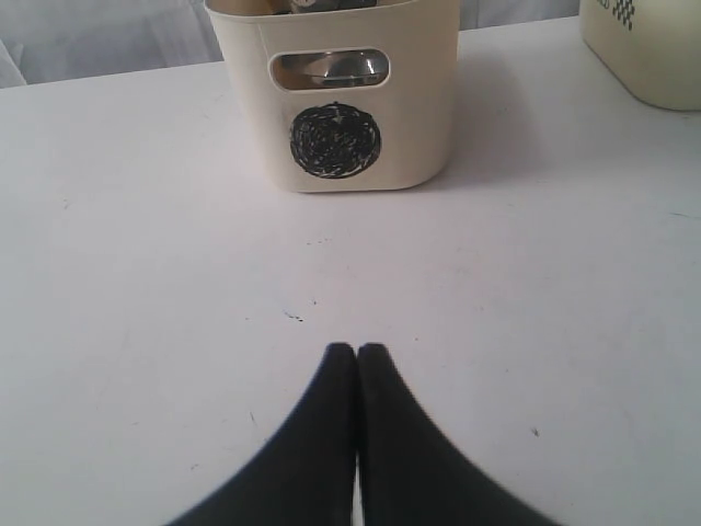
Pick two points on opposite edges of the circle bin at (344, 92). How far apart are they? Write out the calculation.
Real size ≈ 15.5 cm
Edges: (238, 95), (452, 95)
Apparent size = 452 - 238 = 214 px
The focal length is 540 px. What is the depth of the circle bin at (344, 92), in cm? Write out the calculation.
Depth = focal length · real size / apparent size = 540 · 15.5 / 214 = 39.1 cm
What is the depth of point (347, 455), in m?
0.08
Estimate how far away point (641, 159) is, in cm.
42.3
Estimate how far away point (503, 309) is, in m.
0.32
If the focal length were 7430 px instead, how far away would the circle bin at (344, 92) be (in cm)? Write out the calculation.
Depth = focal length · real size / apparent size = 7430 · 15.5 / 214 = 538.2 cm
